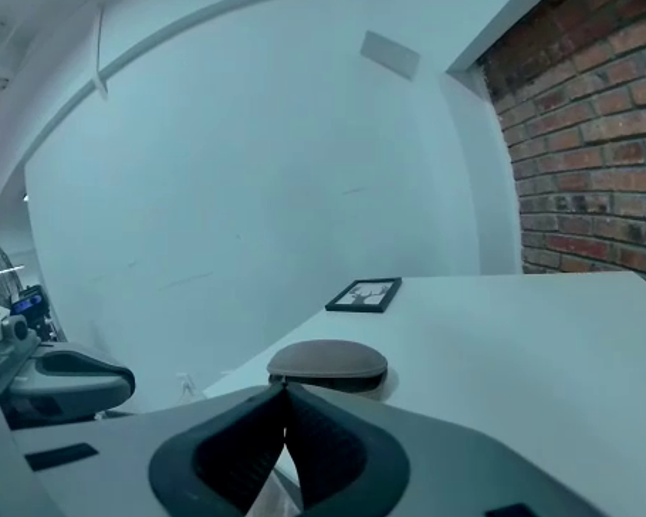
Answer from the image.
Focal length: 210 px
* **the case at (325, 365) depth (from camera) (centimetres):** 25.4
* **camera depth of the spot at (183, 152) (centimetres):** 72.3
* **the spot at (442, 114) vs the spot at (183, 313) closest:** spot at (442, 114)
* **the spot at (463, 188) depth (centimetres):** 69.4
